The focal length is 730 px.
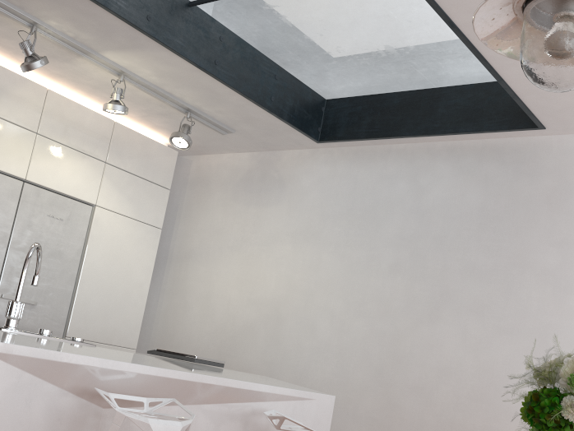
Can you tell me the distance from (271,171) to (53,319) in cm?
184

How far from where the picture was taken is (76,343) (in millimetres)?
3174

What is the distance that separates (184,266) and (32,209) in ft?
4.45

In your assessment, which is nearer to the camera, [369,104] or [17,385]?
[17,385]

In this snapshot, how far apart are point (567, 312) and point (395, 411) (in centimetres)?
112

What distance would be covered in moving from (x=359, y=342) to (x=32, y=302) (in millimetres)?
2087

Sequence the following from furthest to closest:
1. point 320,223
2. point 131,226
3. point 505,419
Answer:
point 131,226, point 320,223, point 505,419

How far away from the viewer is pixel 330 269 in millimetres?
4779

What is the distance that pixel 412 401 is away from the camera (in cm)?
419

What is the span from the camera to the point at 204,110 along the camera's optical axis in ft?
15.7

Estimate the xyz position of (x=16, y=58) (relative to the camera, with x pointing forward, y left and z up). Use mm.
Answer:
(4466, 1659, 958)

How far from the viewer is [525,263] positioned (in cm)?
403

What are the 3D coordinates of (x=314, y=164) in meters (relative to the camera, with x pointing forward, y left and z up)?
(5.11, -0.19, 0.36)

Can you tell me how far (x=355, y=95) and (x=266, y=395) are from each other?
2237 millimetres

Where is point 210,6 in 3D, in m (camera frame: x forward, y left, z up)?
(4.02, 0.42, 1.14)

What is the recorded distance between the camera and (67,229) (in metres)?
4.83

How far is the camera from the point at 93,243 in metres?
4.98

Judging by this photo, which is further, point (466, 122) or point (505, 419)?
point (466, 122)

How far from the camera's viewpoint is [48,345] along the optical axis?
2.71 meters

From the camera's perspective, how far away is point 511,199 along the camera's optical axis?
4.18 meters

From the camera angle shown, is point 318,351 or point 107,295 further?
point 107,295

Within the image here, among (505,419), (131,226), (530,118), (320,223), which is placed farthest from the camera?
(131,226)

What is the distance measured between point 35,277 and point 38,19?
143cm
